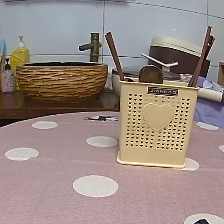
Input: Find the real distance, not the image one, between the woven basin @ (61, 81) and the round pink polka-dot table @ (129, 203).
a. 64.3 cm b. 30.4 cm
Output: a.
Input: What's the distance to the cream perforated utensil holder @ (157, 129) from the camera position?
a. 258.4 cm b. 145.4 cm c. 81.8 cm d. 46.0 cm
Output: d.
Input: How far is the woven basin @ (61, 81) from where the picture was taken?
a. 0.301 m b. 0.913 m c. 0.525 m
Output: b.
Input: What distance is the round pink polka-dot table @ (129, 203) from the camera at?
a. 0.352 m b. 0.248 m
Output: a.
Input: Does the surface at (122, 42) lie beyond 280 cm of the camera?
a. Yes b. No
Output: b.
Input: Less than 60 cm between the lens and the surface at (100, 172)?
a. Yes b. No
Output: a.
